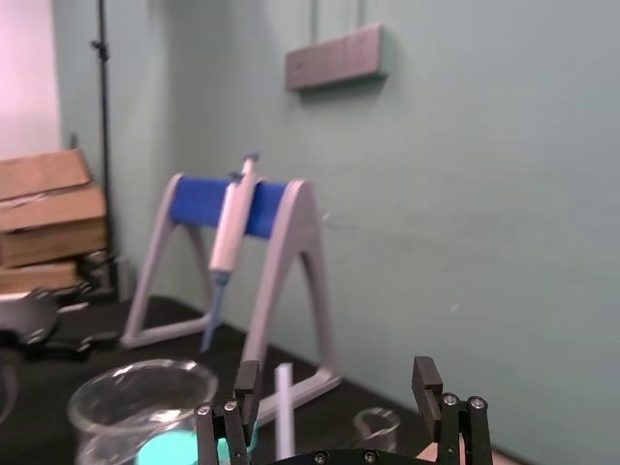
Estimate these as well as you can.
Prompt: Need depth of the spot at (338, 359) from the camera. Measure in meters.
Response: 0.896 meters.

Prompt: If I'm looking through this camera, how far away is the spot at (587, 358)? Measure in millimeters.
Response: 559 millimeters.

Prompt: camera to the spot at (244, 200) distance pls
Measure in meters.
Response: 0.446 meters.

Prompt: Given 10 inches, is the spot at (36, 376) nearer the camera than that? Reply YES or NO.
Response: NO.

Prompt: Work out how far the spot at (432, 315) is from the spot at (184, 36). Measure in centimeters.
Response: 115.7 centimeters.

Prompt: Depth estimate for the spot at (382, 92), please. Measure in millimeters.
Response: 760 millimeters.

